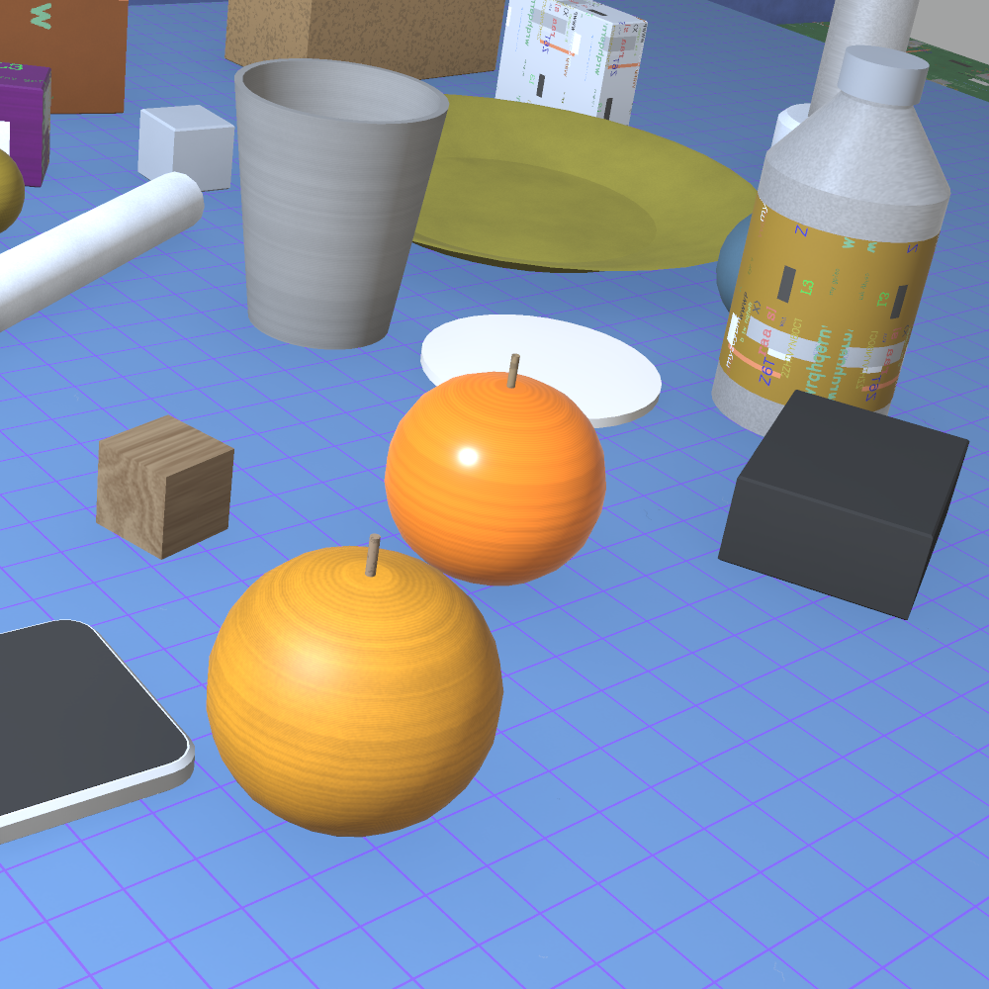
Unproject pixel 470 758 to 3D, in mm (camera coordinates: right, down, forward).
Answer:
(-6, 61, 390)

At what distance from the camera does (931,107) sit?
1138 mm

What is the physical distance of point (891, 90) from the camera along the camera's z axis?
593 mm

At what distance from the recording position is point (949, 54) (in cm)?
546.1

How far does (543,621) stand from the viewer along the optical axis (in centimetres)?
50.5

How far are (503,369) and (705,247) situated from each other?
16.9cm

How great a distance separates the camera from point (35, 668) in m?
0.43

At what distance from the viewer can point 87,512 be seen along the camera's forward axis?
1.712ft

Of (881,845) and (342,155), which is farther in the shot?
(342,155)

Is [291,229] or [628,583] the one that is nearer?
[628,583]

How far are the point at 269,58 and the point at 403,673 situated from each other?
26.07 inches

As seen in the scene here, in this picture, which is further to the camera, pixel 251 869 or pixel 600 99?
pixel 600 99

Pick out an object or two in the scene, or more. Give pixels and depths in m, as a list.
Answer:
- coaster (551, 359): 0.666 m
- cube (164, 486): 0.492 m

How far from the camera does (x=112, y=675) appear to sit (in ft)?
1.43

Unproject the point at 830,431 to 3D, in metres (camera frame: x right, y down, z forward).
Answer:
(0.115, -0.021, 0.578)

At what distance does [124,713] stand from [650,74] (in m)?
0.78

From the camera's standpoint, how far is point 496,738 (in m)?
0.45

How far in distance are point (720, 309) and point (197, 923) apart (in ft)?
1.47
